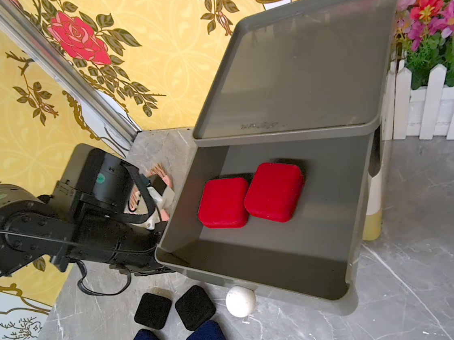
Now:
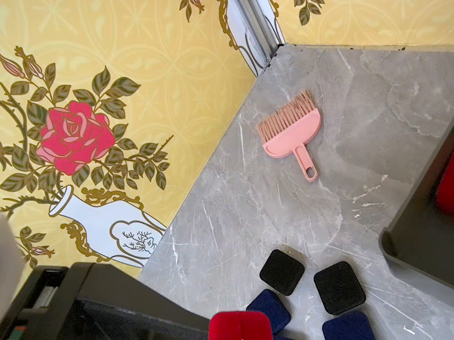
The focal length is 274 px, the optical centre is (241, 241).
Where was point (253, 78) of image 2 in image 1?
hidden
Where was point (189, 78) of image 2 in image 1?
[54, 168]
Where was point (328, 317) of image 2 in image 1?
[189, 333]
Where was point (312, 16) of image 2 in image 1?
[153, 110]
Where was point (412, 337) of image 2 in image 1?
[248, 326]
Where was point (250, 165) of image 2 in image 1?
hidden
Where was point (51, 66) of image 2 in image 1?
out of view
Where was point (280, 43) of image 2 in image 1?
[138, 130]
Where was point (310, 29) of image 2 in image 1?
[155, 118]
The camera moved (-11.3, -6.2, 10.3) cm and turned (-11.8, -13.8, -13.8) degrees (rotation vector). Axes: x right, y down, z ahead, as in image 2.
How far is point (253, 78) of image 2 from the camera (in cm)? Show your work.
In image 1: hidden, so can't triangulate
Depth by eye ≈ 71.8 cm
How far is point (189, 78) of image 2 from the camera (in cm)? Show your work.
In image 1: (54, 168)
Lens distortion: small, but non-square pixels can throw off triangulation
Depth by eye ≈ 59.8 cm
